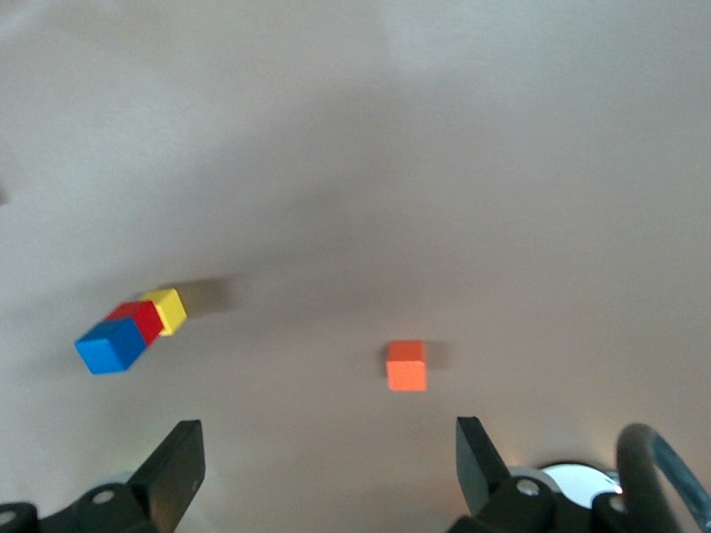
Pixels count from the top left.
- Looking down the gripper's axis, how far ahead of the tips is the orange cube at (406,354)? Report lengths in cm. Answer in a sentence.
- For the fingertips to be even with the orange cube at (406,354), the arm must advance 42.2 cm.
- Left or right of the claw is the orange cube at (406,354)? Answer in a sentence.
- The lateral correction needed for the orange cube at (406,354) is to the right.
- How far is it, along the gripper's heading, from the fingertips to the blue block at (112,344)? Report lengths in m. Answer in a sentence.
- For the fingertips to be even with the blue block at (112,344), the arm must advance 0.336 m.
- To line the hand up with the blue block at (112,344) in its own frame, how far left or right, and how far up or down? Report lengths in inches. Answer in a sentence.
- The in-plane displacement from the gripper axis to the blue block at (112,344) amounts to 10.8 in to the left and 2.7 in down.
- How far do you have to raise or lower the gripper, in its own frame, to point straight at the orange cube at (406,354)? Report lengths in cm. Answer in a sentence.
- The up/down offset of the orange cube at (406,354) from the tool axis, in the end effector's frame, is 11.0 cm down.
